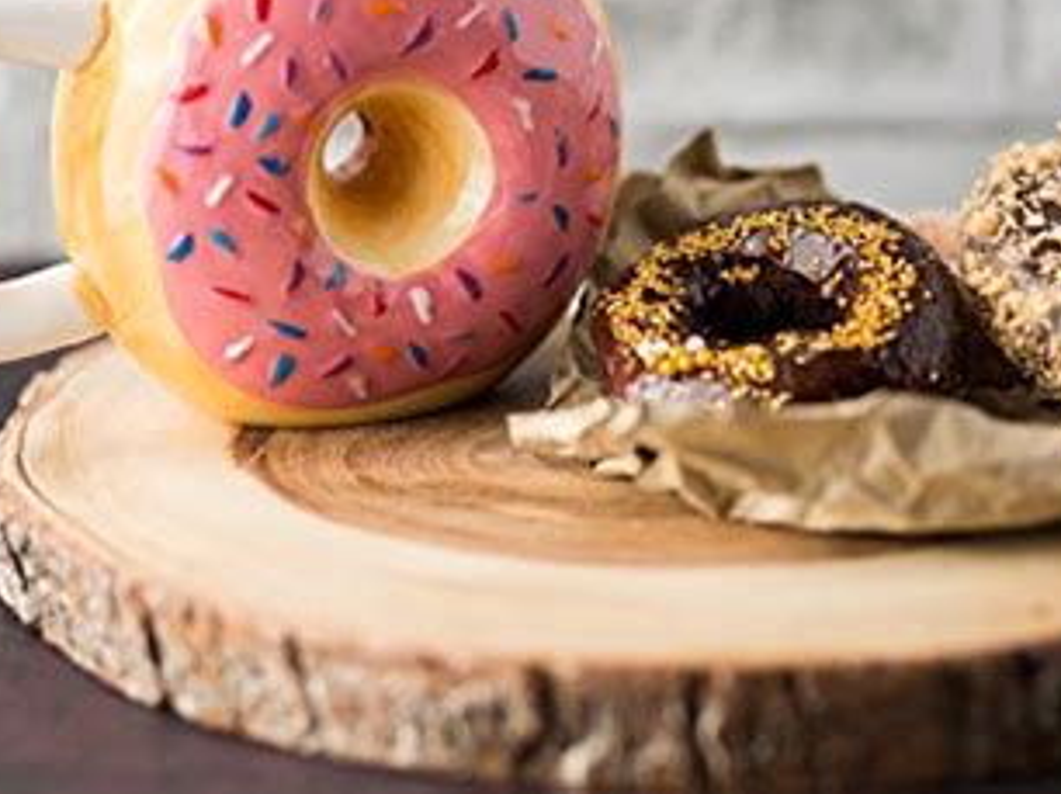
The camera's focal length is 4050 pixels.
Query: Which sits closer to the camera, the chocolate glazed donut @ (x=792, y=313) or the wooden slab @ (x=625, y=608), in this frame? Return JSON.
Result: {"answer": "wooden slab"}
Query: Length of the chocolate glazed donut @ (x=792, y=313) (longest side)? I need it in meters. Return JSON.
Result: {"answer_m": 0.080}
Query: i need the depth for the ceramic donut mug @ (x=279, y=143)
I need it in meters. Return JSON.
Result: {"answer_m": 0.830}
